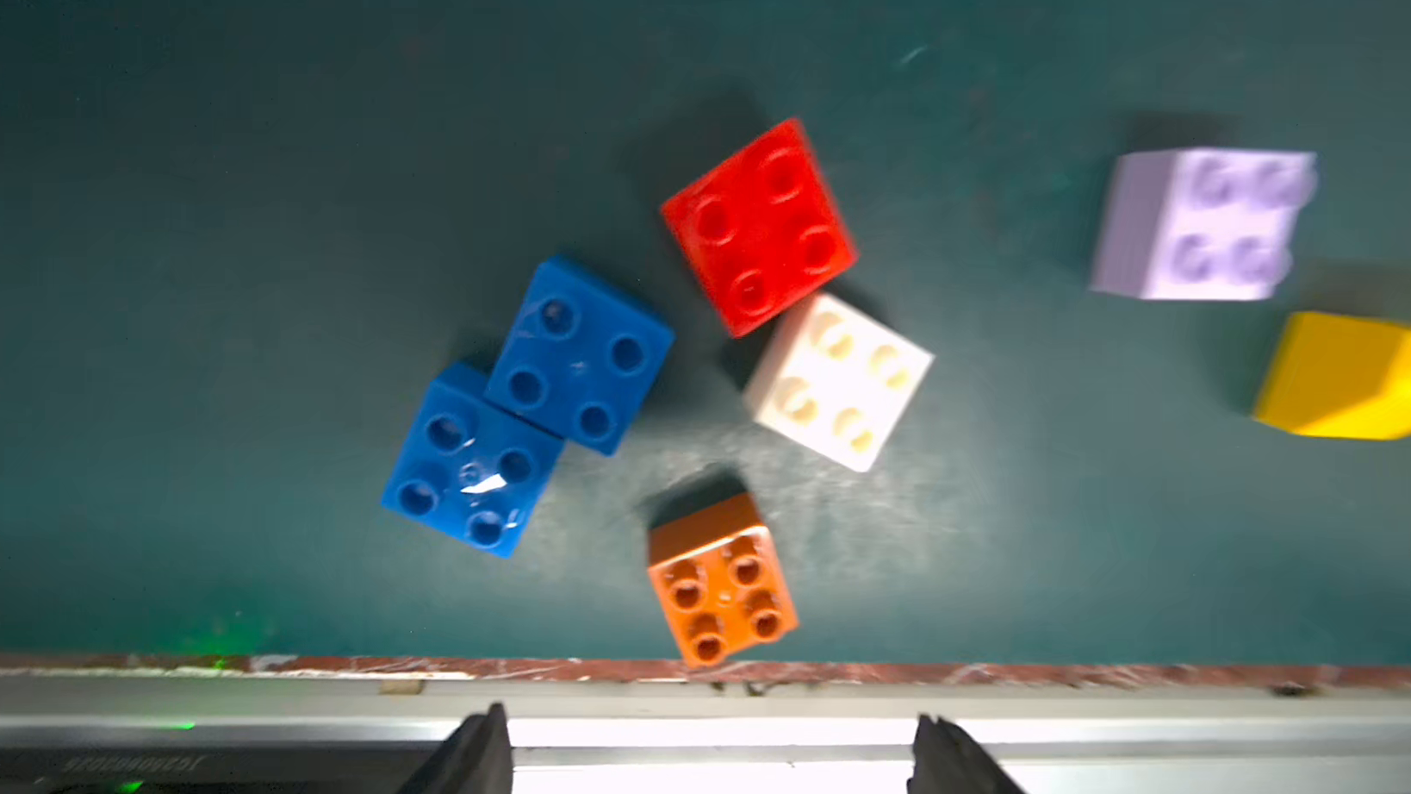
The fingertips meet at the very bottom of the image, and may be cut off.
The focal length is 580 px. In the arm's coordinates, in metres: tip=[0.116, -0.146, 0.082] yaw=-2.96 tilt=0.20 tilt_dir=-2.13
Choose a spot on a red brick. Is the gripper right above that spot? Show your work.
Red brick: pixel (756, 225)
Going straight down, the gripper lands at: (684, 580)
Gap right in the image ≈ 0.017 m
Gap up in the image ≈ 0.077 m
Image right, in the arm's axes = (cos(yaw), sin(yaw)) = (cos(-2.96), sin(-2.96)) = (-0.984, -0.181)
Image up, in the arm's axes = (-sin(yaw), cos(yaw)) = (0.181, -0.984)
Move = gap right · image right + gap up · image up = 0.017 · (-0.984, -0.181) + 0.077 · (0.181, -0.984) = (-0.003, -0.079) m
Goal = tip + move = (0.116, -0.146) + (-0.003, -0.079) = (0.113, -0.225) m
Distance to move = √((-0.003)² + (-0.079)²) = 0.079 m
Lined up (within 0.02 m)? 0.079 ≥ 0.02, so no
